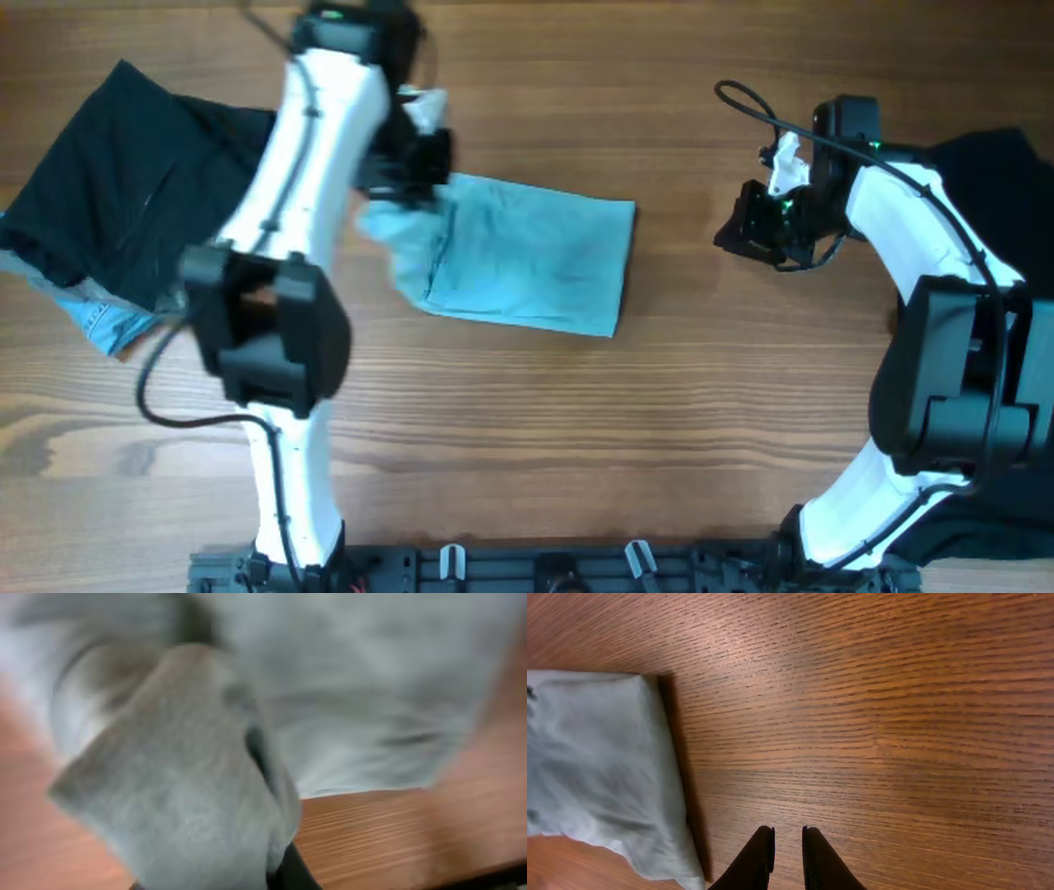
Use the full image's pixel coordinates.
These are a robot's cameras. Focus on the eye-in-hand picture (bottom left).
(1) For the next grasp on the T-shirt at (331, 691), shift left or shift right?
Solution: right
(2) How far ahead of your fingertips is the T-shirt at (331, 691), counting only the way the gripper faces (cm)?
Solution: 12.5 centimeters
